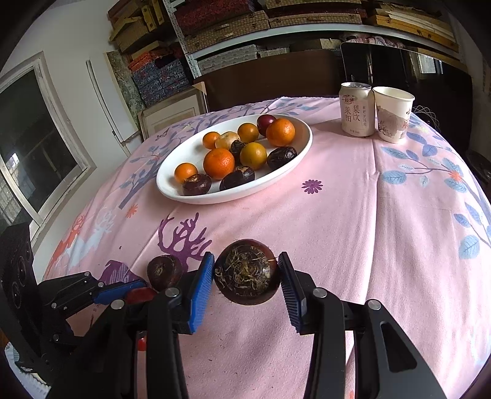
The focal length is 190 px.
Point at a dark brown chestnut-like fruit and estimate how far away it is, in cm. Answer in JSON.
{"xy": [246, 273], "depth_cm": 10.4}
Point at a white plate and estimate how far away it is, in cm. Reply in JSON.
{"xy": [191, 151], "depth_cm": 35.9}
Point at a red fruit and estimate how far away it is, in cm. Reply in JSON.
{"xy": [264, 119], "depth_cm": 30.7}
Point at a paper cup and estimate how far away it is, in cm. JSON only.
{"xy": [392, 103], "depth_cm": 18.0}
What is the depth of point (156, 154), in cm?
47.0
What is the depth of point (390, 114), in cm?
19.7
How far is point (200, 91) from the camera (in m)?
1.011
